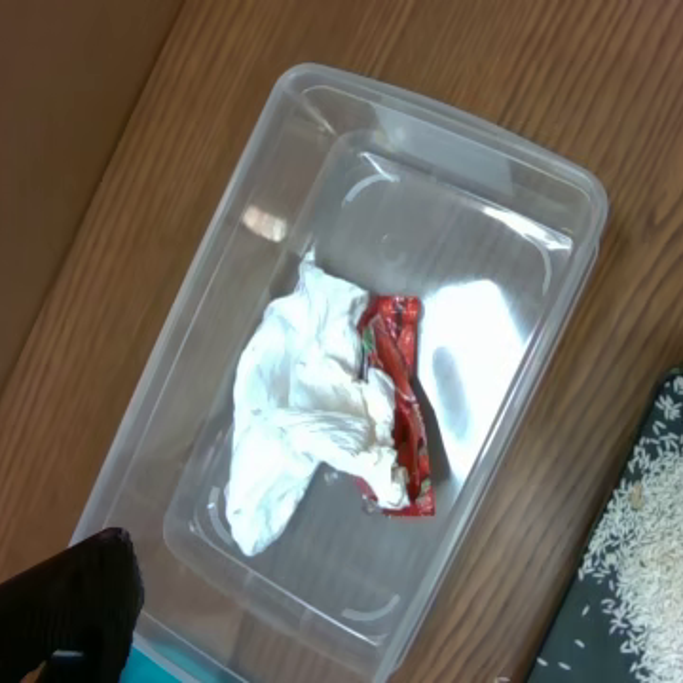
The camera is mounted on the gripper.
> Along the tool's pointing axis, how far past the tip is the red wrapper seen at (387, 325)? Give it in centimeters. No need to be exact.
29 cm.
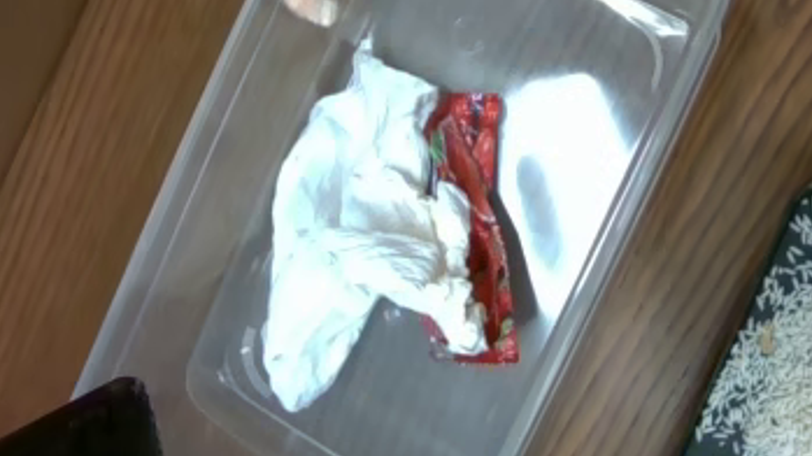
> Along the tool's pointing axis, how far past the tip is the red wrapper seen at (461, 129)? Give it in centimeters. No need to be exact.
29 cm.
